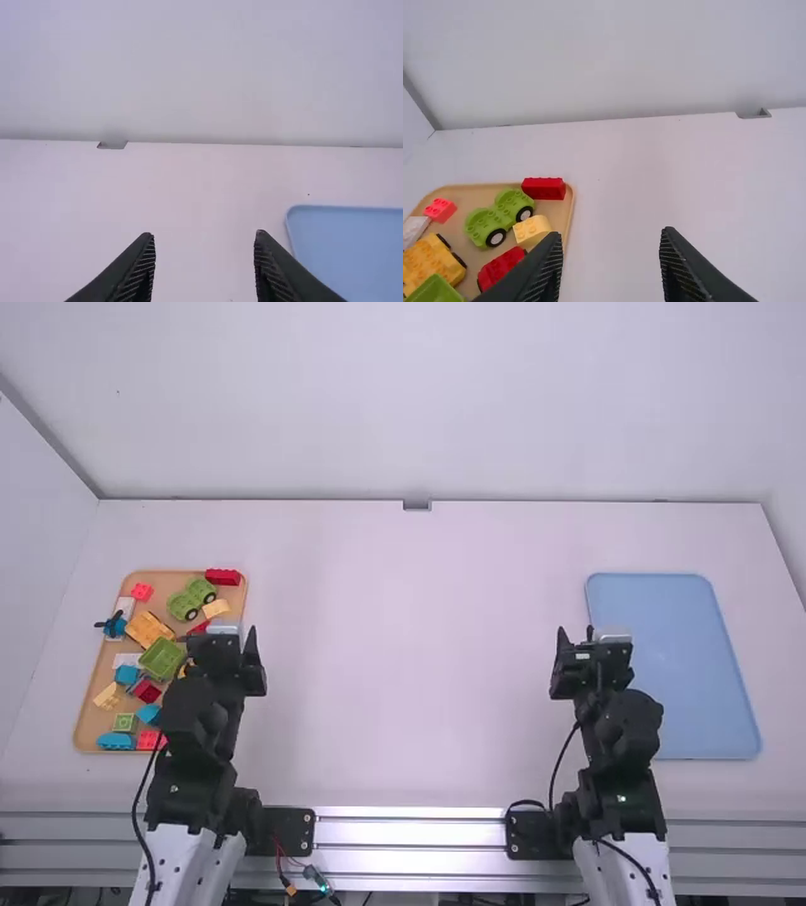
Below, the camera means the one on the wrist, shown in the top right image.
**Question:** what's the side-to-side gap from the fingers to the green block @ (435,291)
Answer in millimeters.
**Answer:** Seen from the wrist camera, the green block @ (435,291) is offset from the fingertips by 195 millimeters left.

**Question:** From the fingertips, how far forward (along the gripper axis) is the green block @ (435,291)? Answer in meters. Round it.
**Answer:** In the pointing direction, the distance still to close between the jaws and the green block @ (435,291) is 0.11 meters.

